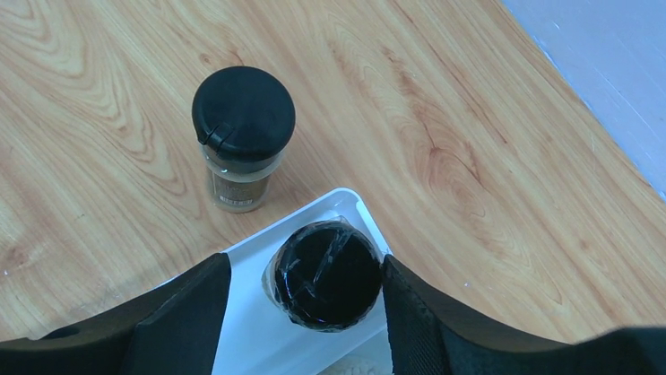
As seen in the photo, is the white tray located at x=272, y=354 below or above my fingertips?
below
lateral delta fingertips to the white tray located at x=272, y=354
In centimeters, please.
2.2 left
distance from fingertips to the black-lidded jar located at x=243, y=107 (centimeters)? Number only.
6.5
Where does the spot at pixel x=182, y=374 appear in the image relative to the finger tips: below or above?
below
